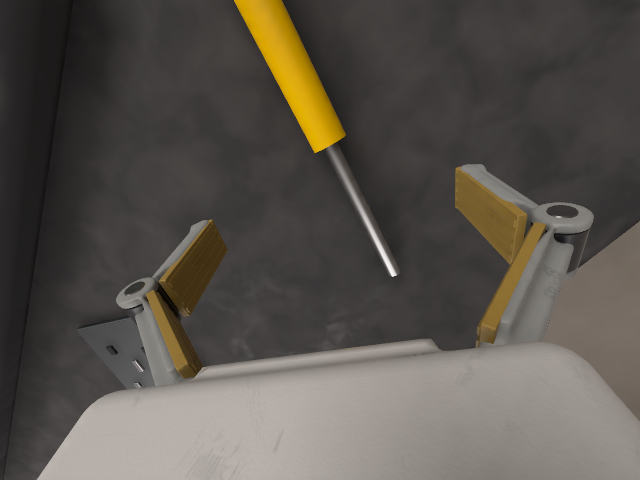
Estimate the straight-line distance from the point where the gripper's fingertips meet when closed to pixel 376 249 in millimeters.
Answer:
95

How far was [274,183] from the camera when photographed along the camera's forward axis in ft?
0.830

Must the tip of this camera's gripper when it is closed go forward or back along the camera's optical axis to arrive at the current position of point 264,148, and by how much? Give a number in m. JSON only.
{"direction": "forward", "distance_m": 0.069}

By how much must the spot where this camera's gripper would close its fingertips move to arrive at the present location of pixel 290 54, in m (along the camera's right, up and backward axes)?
(-0.026, 0.105, -0.014)

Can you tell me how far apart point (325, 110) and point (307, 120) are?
14 mm

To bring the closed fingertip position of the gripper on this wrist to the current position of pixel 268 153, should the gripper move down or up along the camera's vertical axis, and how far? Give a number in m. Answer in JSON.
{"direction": "up", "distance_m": 0.057}

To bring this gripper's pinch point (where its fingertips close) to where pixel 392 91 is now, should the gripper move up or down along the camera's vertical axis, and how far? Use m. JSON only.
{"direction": "up", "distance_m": 0.095}

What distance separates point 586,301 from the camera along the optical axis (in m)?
1.075

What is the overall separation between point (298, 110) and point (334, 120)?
0.027 metres

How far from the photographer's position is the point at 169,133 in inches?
9.57

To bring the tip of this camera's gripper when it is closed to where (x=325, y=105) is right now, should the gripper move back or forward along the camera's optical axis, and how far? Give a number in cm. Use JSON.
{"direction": "forward", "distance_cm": 2.9}

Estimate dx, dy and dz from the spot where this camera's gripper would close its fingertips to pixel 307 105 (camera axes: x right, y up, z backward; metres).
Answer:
(-0.015, 0.077, -0.025)

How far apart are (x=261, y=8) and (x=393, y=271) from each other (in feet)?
0.714

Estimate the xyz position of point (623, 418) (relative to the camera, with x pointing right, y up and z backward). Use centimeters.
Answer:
(3.9, -2.3, -3.6)

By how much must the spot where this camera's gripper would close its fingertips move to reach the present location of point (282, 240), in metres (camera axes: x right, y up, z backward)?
(-0.043, -0.017, -0.106)

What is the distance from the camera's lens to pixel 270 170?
0.248m

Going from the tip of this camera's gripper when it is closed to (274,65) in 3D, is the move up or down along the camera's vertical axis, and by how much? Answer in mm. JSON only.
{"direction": "up", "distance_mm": 101}

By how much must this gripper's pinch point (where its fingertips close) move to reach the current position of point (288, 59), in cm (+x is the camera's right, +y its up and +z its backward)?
(-2.7, 10.3, -1.5)

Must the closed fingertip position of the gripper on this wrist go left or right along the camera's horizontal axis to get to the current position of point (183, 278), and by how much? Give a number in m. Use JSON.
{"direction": "left", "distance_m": 0.074}

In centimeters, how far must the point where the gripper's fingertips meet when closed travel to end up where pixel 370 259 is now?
11.9
